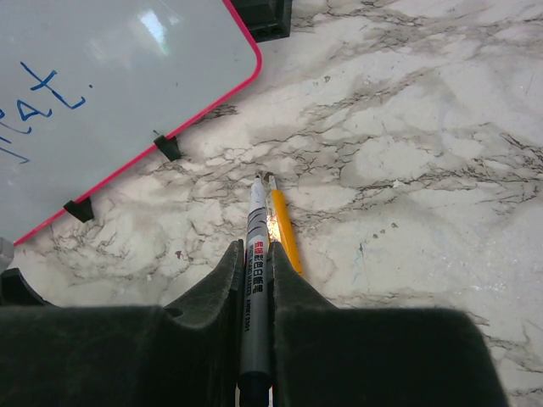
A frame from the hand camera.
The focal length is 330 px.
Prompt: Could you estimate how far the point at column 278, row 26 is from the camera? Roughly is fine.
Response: 0.36 m

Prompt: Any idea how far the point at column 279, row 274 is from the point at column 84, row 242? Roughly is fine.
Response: 0.39 m

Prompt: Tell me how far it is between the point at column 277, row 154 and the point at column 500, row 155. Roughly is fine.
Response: 0.20 m

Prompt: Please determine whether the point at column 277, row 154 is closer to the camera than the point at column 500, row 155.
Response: no

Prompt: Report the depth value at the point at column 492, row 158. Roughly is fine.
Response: 0.28 m

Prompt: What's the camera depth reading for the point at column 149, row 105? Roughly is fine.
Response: 0.34 m

